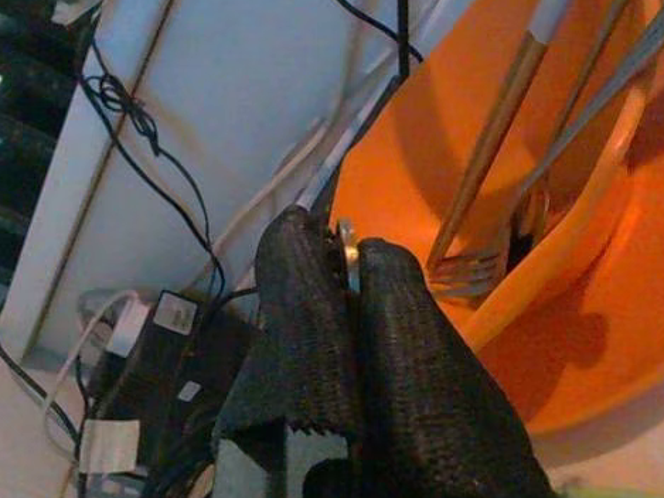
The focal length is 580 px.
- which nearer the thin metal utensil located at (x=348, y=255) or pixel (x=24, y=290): thin metal utensil located at (x=348, y=255)
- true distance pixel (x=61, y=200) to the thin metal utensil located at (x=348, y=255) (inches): 18
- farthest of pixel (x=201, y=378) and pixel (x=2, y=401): pixel (x=2, y=401)
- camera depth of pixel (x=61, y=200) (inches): 18
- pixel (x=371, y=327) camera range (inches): 3
